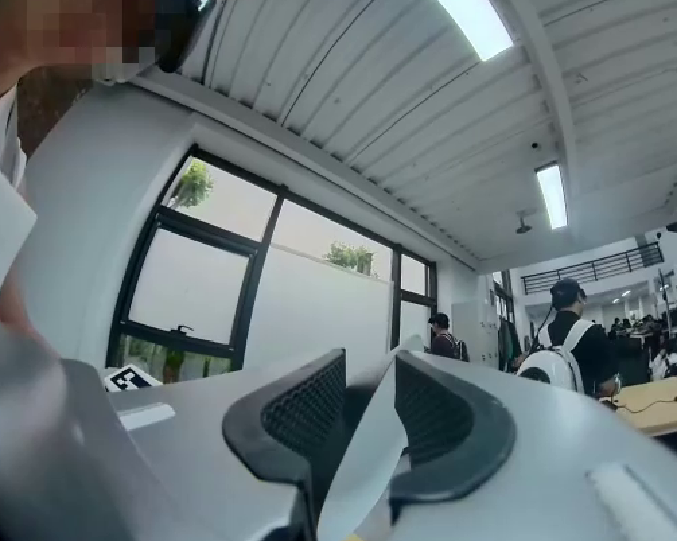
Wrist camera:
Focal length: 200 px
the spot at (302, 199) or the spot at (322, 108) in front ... the spot at (322, 108)
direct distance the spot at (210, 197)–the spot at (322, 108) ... 1.2 metres
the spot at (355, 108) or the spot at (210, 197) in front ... the spot at (355, 108)
